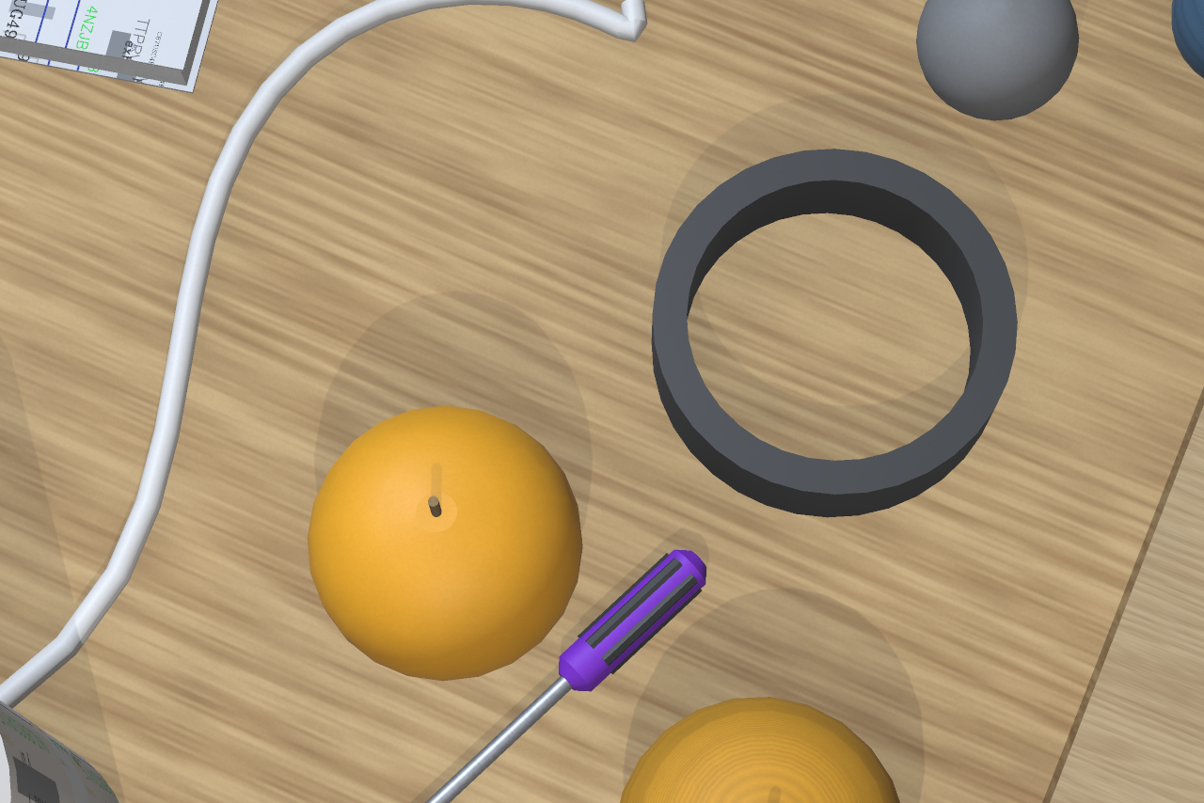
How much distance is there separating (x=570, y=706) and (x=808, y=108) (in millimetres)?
177

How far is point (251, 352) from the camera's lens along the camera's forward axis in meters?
0.649

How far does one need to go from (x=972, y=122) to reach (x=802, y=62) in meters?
0.049

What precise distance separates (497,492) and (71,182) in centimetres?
16.9

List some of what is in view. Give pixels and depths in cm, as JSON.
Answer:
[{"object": "screwdriver", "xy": [599, 651], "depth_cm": 61.3}]

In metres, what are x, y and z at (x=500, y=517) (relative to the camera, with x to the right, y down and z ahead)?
(-0.024, 0.027, 0.574)

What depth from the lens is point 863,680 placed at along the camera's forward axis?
623mm

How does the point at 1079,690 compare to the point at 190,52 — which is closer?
the point at 1079,690

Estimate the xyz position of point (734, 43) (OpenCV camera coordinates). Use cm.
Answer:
(3.7, -9.9, 67.4)

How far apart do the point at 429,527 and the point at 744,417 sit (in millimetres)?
109

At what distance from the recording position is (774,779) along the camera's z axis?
55.3 cm

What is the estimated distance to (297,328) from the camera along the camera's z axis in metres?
0.651

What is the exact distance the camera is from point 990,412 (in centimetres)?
61.8

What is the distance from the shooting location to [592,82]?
2.202 feet

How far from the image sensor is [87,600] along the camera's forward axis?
24.57 inches

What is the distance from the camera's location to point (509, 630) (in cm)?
58.0
